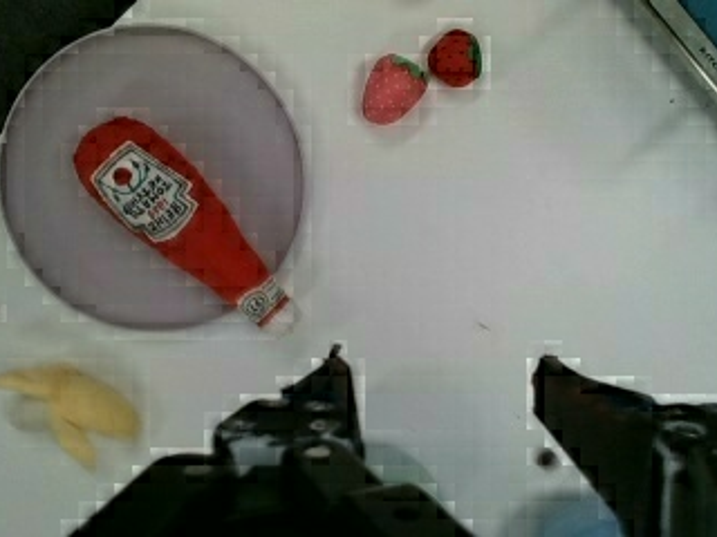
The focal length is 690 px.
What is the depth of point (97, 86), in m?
0.532
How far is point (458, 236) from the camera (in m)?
0.574
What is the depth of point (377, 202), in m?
0.567
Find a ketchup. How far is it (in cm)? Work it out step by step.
Position in the image: (142, 180)
Endpoints: (90, 133), (292, 317)
Size in pixels = √((292 - 90)² + (317 - 133)²) = 273 px
True size ≈ 20.7 cm
Depth = focal length × true size / size in pixels = 690 × 20.7 / 273 = 52.3 cm
